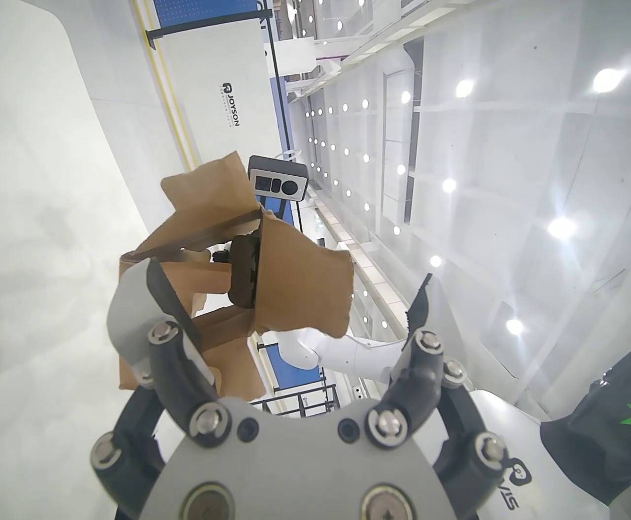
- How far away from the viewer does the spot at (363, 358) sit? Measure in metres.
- 0.531 m
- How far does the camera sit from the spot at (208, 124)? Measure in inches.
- 99.8 in
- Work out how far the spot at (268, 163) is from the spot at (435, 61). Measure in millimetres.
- 5784 mm
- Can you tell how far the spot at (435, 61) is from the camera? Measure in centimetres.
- 404.5 cm
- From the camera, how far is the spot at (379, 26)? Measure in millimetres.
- 4374 mm
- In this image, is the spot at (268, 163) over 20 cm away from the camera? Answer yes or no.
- yes
